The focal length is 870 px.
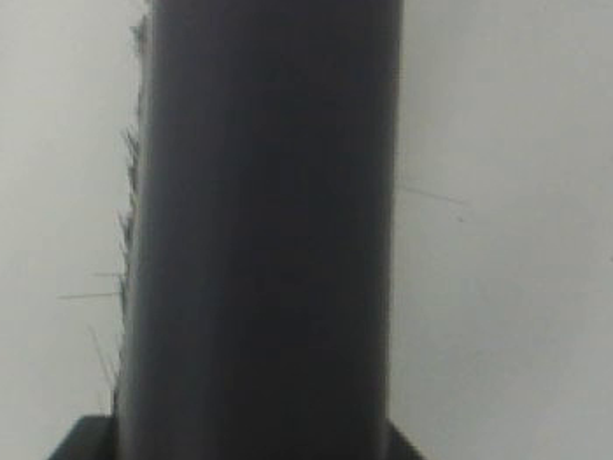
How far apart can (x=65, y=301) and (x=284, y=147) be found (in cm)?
14.7

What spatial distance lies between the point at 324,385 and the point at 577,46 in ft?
0.673

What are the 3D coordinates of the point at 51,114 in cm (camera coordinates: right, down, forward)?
(-6.8, -3.1, 23.1)

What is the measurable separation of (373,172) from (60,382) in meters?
0.153

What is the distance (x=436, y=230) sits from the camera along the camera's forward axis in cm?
26.7

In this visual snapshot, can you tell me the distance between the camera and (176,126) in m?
0.107

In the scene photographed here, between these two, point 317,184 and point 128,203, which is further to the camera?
point 128,203

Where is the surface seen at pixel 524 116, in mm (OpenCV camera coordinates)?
(65, -34, 273)

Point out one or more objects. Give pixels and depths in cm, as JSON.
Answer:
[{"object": "grey brush handle", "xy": [260, 296], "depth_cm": 10.2}]

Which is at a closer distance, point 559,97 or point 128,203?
point 128,203

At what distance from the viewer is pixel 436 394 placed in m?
0.270

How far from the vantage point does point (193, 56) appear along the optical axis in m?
0.108

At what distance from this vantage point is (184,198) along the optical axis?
105mm

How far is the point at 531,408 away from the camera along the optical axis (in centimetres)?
27.9

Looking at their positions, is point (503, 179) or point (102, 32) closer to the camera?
point (102, 32)

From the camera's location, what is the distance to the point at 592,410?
0.286m

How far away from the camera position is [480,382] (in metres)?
0.274

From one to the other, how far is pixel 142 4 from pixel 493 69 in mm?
106
